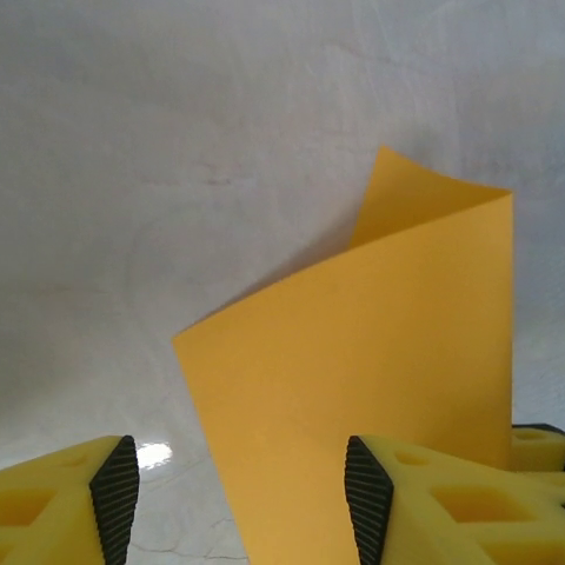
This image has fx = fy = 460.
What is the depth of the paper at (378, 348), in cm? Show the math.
Physical span ≈ 12.2 cm
Edge pixels: (213, 456), (511, 263)
Apparent span = √((511 - 213)² + (456 - 263)²) = 355 px
Depth = focal length · physical span / apparent span = 460 · 12.2 / 355 = 15.8 cm
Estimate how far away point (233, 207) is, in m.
0.13
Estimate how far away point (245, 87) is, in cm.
12.7
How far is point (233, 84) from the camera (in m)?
0.12
